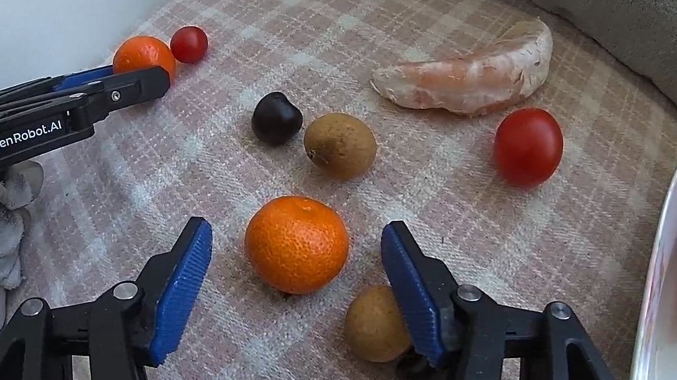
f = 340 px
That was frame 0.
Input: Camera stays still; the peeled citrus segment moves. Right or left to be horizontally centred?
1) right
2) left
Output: 2) left
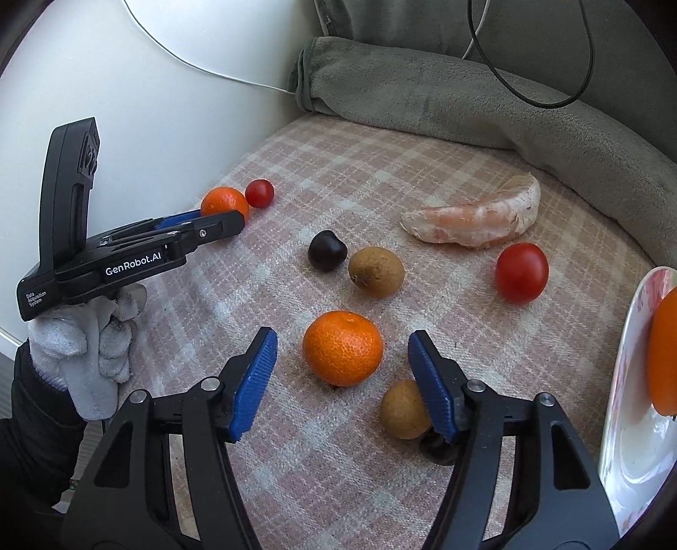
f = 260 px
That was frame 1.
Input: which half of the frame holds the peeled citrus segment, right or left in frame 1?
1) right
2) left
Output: 1) right
